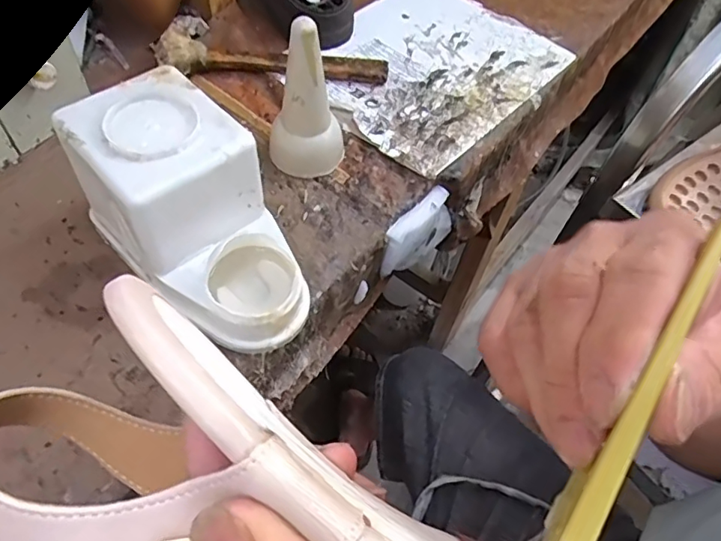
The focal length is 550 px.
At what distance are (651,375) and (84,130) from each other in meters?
0.371

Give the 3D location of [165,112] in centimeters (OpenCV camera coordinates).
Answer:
(-13.8, -11.2, 38.6)

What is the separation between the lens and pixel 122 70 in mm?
590

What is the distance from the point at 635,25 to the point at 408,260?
24.56 inches

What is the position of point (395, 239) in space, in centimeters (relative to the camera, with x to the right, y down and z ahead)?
(3.2, -2.8, 49.6)

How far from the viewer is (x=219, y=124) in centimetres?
38.3

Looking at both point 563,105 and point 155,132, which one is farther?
point 563,105

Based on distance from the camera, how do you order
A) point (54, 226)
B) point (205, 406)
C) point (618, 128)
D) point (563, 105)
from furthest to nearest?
point (618, 128)
point (563, 105)
point (54, 226)
point (205, 406)

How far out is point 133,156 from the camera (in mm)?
358

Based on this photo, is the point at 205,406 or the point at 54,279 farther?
the point at 54,279

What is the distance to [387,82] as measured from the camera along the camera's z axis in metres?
0.594

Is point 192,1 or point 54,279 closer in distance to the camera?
point 54,279

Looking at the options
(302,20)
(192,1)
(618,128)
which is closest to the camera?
(302,20)

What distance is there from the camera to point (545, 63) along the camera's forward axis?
2.088 feet

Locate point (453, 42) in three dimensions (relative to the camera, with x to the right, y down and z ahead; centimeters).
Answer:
(11.1, -27.3, 65.3)

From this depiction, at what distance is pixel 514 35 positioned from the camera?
0.670m

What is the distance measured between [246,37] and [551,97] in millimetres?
356

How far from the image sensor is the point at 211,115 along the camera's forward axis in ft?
1.271

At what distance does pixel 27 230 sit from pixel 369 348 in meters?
0.803

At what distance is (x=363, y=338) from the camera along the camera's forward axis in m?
1.182

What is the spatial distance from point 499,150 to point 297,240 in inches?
9.68

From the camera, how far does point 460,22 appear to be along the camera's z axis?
0.678 m

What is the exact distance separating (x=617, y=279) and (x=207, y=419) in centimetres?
10.9
